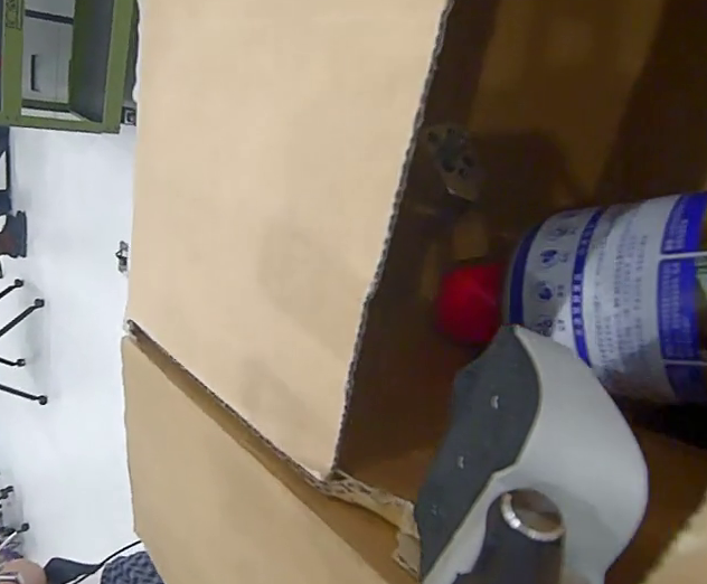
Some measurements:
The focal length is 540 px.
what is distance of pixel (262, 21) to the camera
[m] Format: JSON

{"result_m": 0.132}

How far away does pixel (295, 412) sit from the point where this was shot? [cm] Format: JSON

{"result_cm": 14.6}

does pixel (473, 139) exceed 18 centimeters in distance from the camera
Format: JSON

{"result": true}

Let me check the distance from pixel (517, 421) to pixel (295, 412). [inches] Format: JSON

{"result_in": 2.8}

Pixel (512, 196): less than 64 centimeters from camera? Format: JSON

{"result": true}

